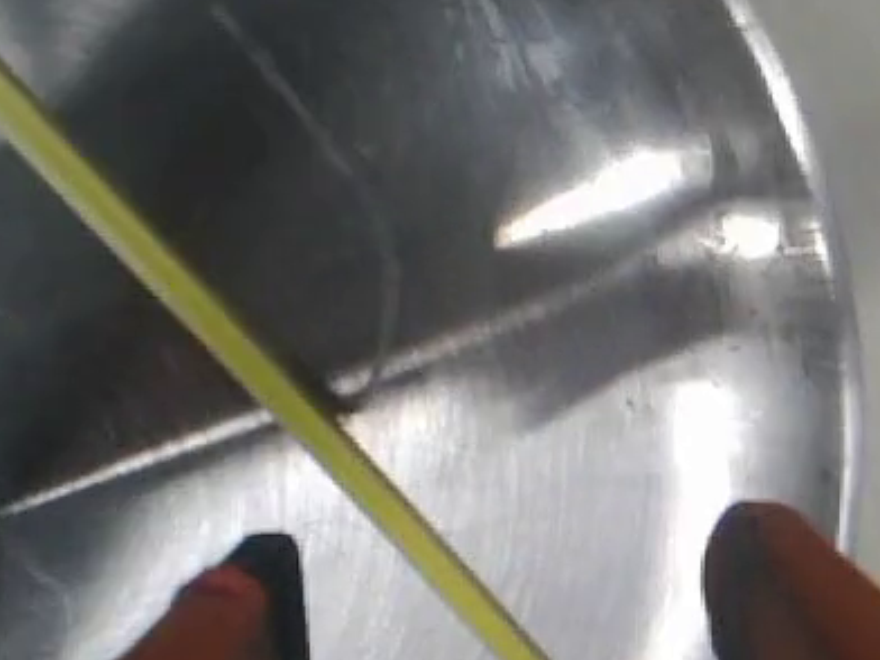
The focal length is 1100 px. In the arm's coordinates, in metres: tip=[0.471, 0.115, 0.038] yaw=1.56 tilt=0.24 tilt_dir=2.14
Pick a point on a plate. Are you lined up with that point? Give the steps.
Plate: pixel (429, 75)
Where the gripper would land: (442, 441)
Gap right in the image ≈ -0.002 m
Gap up in the image ≈ 0.056 m
Image right, in the arm's axes = (cos(yaw), sin(yaw)) = (cos(1.56), sin(1.56)) = (0.011, 1.000)
Image up, in the arm's axes = (-sin(yaw), cos(yaw)) = (-1.000, 0.011)
Move = gap right * image right + gap up * image up = -0.002 * (0.011, 1.000) + 0.056 * (-1.000, 0.011) = (-0.056, -0.001) m
Target = tip + move = (0.471, 0.115) + (-0.056, -0.001) = (0.415, 0.114) m
Length of the move = sqrt((-0.056)^2 + (-0.001)^2) = 0.056 m
Lined up (within 0.02 m)? 0.056 >= 0.02, so no
